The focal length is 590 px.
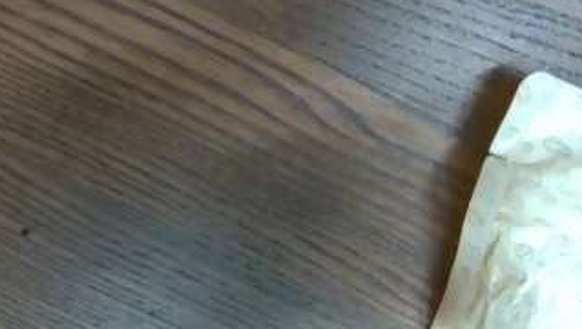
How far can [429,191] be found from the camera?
20.3cm

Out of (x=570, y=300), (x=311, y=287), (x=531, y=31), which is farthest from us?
(x=311, y=287)

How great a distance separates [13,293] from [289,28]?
0.137m

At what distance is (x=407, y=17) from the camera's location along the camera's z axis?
0.627ft

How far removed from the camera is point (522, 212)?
0.172 meters

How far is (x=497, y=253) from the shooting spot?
17.4cm

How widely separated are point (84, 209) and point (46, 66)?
0.050 m

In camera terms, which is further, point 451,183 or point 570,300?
point 451,183

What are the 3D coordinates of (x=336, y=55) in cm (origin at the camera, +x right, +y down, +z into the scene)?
(1.5, -3.6, 19.5)

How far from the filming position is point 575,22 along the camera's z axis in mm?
189

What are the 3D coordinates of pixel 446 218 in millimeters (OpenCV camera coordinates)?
(54, 19, 204)

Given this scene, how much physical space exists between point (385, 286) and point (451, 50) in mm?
84

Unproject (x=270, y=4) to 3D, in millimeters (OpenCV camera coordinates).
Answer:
(-6, -52, 192)

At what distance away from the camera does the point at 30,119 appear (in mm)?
203

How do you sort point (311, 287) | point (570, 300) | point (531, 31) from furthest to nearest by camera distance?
1. point (311, 287)
2. point (531, 31)
3. point (570, 300)

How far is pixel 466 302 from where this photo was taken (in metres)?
0.183

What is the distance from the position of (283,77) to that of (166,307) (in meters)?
0.093

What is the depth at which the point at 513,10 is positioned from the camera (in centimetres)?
18.9

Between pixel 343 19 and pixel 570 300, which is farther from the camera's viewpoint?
pixel 343 19

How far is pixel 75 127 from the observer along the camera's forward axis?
7.97 inches

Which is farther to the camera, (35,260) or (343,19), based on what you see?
(35,260)

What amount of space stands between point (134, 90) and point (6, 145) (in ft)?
0.162

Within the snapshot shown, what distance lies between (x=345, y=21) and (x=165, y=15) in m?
0.059
